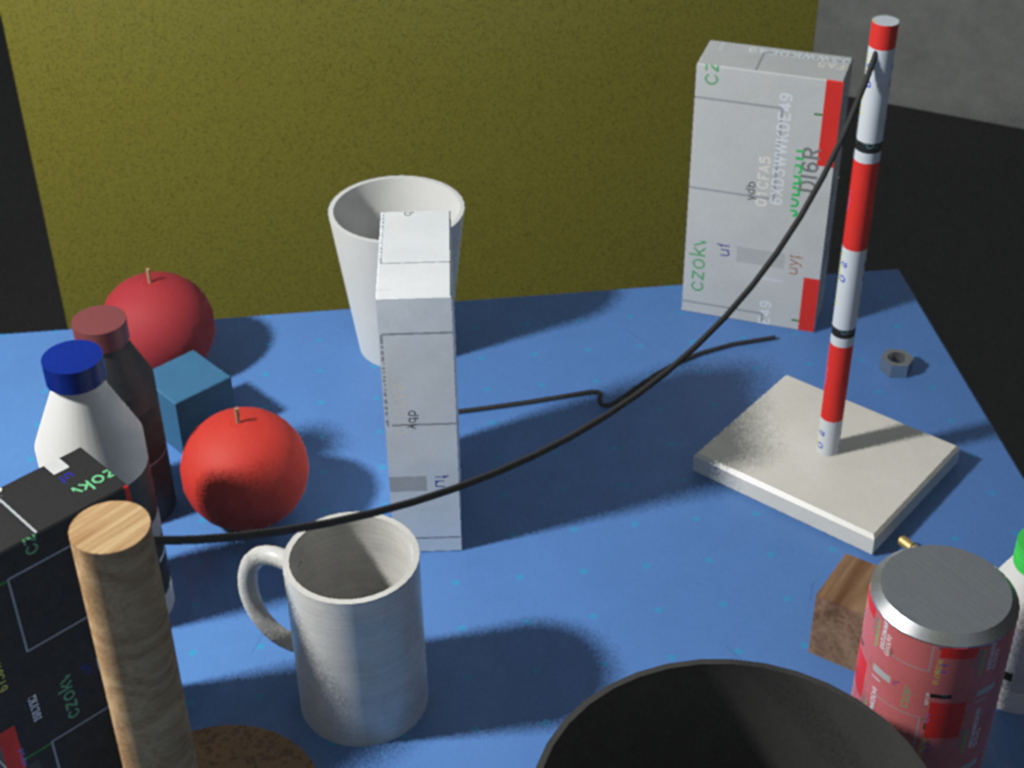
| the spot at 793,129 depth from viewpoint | 1007 millimeters |
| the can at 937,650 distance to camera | 685 millimeters |
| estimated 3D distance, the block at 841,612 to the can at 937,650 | 130 millimeters |
